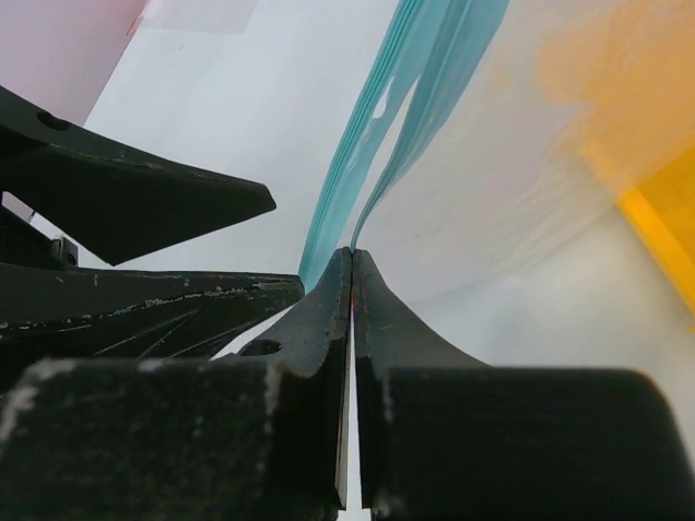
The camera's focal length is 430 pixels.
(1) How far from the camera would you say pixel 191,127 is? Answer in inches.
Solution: Approximately 21.6 inches.
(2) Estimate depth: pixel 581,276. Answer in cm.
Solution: I'd say 31.8 centimetres.
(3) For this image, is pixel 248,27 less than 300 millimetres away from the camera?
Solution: no
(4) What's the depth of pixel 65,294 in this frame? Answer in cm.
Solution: It's about 11.4 centimetres away.
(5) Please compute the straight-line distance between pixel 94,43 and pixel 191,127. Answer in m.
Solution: My estimate is 0.203 metres.
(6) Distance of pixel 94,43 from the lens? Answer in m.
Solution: The depth is 0.589 metres.
